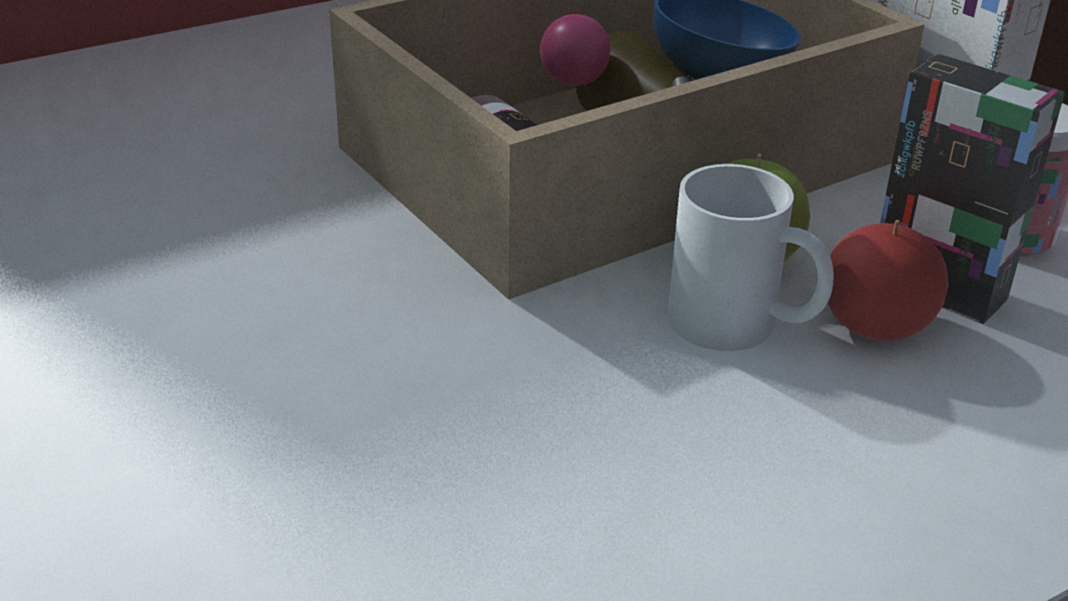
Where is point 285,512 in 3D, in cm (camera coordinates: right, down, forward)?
(-13.8, 11.7, 72.1)

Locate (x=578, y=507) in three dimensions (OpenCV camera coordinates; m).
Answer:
(0.025, 0.116, 0.728)

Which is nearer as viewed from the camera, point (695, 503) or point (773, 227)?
point (695, 503)

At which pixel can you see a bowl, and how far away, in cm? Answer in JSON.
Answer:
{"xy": [723, 27], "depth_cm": 110.5}

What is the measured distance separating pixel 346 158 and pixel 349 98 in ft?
0.18

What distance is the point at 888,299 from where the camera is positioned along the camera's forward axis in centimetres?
82.0

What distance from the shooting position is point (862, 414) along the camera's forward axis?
0.80 meters

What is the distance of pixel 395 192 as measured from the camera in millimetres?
1004

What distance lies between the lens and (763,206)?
0.86 m

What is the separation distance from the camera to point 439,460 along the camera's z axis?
0.76 metres

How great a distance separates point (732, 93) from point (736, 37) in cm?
20.2

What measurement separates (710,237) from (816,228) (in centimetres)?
20.3

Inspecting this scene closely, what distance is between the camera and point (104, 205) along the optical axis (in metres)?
0.99

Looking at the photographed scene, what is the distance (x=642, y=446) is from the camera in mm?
772

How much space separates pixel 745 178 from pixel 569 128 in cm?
12.0

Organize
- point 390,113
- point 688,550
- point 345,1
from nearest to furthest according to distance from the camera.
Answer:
point 688,550 → point 390,113 → point 345,1

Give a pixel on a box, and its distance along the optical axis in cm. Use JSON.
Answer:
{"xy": [971, 173], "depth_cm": 83.9}

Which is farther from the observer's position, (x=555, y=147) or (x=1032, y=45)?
(x=1032, y=45)

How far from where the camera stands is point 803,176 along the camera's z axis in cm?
101.1
